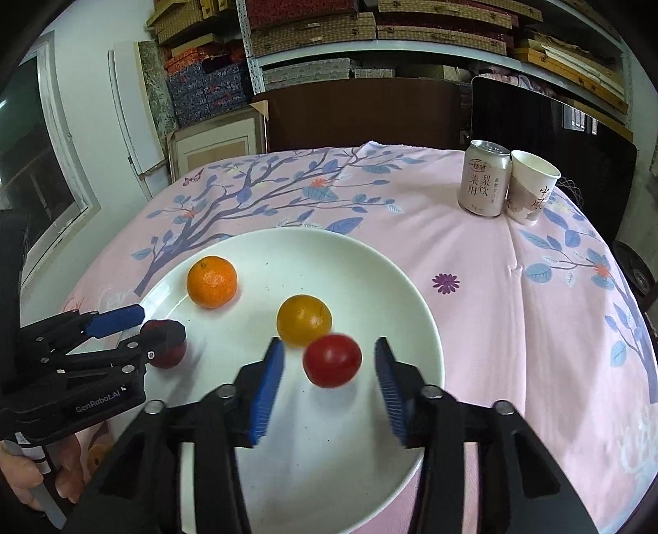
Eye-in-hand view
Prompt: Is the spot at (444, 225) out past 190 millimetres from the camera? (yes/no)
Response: Yes.

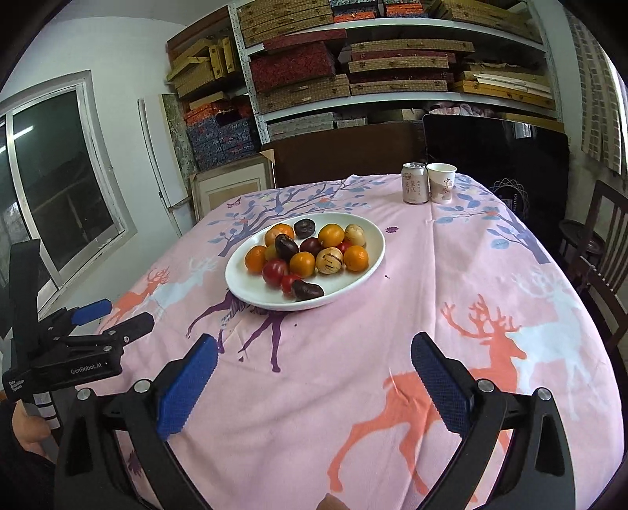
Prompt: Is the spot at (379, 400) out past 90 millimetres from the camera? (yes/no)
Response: Yes.

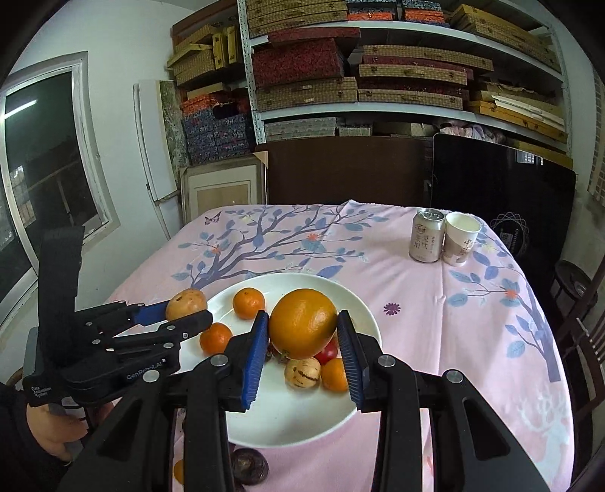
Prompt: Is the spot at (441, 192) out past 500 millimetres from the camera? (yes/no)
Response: Yes.

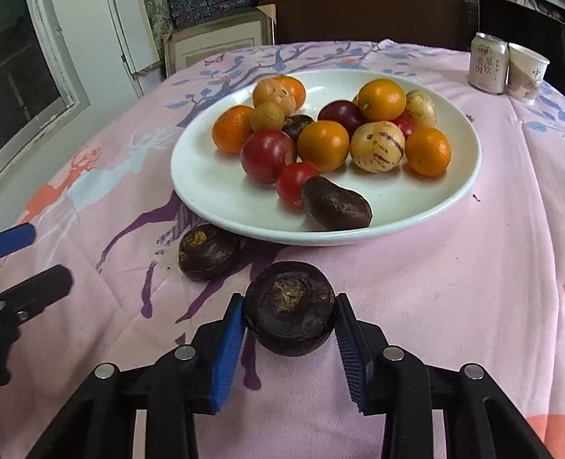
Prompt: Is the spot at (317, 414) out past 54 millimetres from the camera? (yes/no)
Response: Yes.

